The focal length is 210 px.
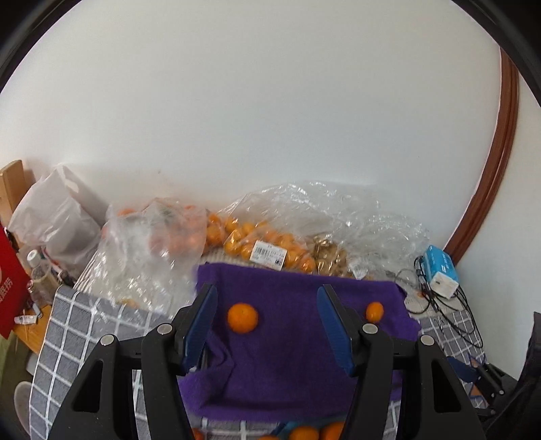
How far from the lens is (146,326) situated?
0.702 ft

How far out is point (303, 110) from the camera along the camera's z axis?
0.30 m

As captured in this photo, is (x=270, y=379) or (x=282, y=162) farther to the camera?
(x=282, y=162)

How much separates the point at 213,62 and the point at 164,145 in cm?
18.1

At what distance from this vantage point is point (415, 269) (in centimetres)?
42.6

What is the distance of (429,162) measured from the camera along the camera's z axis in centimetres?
34.0

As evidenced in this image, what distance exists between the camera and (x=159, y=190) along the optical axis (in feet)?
1.27

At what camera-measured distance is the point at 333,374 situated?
21.8 centimetres

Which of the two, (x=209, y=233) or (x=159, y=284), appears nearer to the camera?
(x=159, y=284)

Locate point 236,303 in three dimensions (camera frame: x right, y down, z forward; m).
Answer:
(-0.043, 0.099, 0.279)

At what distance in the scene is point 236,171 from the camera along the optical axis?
369 millimetres

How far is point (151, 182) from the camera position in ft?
1.24

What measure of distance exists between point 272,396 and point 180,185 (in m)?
0.39

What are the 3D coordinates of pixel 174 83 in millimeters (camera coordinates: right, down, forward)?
(-164, -264, 267)

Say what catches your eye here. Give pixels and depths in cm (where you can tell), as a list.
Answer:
- smaller oval orange fruit (374, 311): 28.9 cm
- purple towel (287, 365): 22.3 cm
- round mandarin (241, 318): 24.2 cm
- red packet (10, 291)

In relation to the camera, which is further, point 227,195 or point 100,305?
point 227,195

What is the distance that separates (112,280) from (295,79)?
416 millimetres

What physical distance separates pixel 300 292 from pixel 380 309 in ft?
0.46
